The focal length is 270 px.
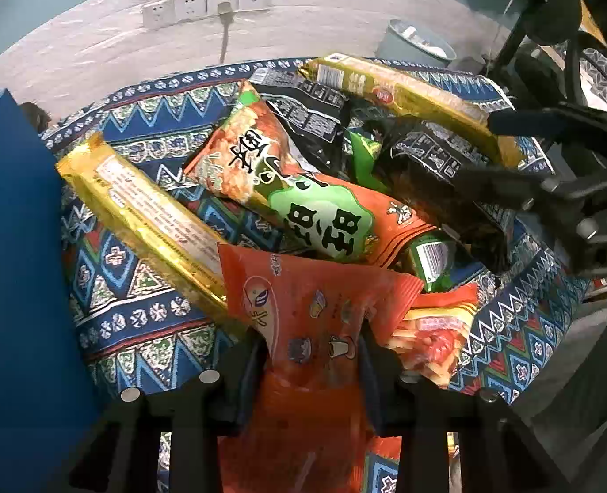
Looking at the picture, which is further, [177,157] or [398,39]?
[398,39]

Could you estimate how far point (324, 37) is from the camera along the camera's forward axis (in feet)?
2.285

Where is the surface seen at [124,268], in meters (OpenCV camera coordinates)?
(-0.111, 0.013, 0.142)

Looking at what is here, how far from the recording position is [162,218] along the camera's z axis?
5.26 inches

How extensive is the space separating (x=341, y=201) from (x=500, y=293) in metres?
0.191

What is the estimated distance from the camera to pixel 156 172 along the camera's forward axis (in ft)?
0.574

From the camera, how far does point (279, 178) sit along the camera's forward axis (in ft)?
0.454

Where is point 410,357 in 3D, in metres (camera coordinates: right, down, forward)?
(0.052, 0.054, 0.116)

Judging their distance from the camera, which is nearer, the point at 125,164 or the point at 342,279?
the point at 342,279

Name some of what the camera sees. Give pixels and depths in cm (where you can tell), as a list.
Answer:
- orange packet (309, 311): 10.1 cm
- blue box (13, 267)

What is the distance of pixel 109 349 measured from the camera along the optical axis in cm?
12.5

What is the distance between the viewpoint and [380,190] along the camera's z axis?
0.152 meters

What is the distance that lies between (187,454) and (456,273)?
231mm

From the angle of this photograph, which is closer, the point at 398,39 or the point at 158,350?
the point at 158,350

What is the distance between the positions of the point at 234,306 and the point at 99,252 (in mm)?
115

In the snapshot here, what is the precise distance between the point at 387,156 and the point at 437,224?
0.152ft

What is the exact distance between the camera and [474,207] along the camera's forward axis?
11.6 cm

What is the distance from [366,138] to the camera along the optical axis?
0.180 m
